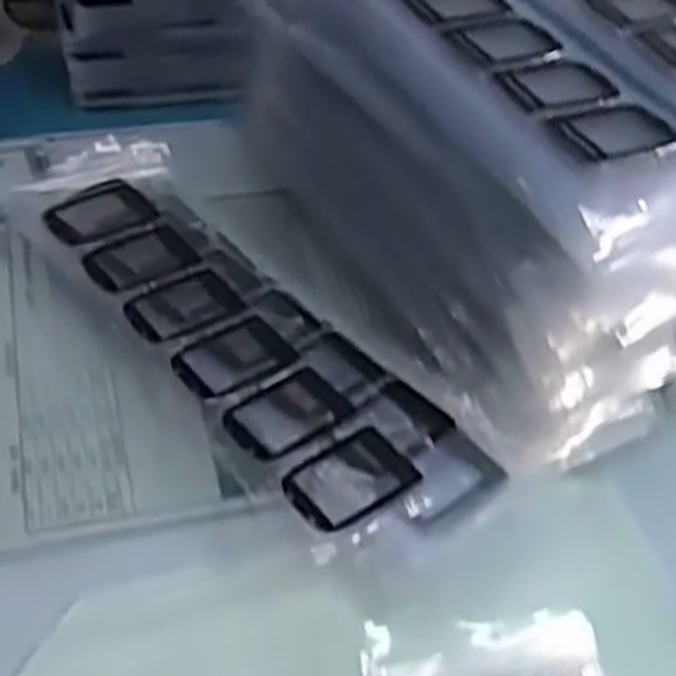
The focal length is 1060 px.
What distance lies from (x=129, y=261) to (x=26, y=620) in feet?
0.609

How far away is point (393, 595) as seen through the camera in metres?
0.397

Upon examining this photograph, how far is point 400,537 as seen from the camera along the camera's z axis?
0.414m

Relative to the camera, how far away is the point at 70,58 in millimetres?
2024

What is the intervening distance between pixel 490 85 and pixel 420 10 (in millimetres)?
65

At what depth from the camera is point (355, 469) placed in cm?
43.5

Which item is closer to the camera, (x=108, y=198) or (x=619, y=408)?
(x=619, y=408)

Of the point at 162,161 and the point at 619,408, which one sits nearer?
the point at 619,408

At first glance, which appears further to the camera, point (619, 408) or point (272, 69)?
point (272, 69)

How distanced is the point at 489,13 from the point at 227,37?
172.1 centimetres

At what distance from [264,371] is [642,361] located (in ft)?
0.540

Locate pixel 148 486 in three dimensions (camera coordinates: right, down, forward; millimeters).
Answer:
(-78, 61, 447)

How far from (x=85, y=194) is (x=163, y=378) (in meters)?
0.138

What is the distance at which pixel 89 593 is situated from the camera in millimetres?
411

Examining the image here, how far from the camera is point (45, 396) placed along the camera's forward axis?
1.555 ft

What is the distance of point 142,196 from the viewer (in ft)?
1.855

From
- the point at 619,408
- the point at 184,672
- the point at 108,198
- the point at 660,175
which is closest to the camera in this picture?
the point at 184,672

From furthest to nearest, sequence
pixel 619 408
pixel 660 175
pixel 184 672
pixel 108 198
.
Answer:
pixel 108 198
pixel 619 408
pixel 660 175
pixel 184 672

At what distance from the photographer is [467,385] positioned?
18.98 inches

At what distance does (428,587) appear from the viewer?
40.0cm

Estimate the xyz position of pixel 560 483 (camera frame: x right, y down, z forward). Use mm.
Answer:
(94, 61, 450)

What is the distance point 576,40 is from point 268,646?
0.313 metres

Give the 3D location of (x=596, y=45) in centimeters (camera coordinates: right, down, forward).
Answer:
(12.6, -14.3, 50.7)
